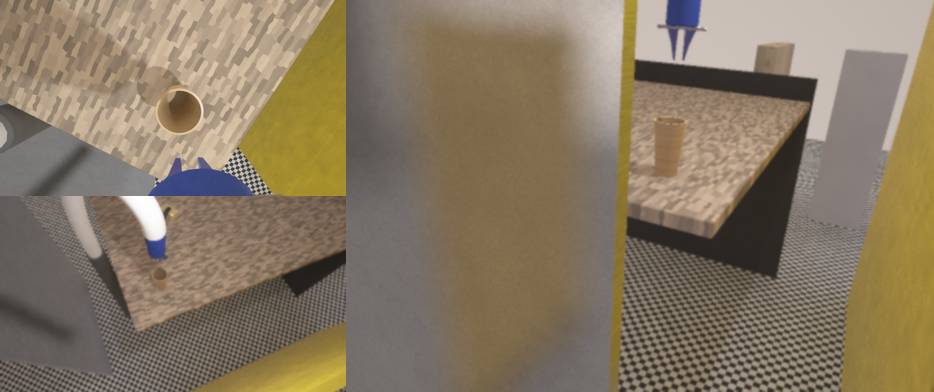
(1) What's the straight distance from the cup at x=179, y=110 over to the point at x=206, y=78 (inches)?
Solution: Just about 3.2 inches.
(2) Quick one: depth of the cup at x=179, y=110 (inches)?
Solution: Estimated at 14.4 inches.
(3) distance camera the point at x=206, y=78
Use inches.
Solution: Close to 14.9 inches.
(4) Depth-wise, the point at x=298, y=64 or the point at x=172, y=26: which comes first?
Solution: The point at x=172, y=26 is the nearer one.
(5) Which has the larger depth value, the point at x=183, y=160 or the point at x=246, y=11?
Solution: It's the point at x=183, y=160.
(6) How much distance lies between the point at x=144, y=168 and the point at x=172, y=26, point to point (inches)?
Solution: That's roughly 11.4 inches.
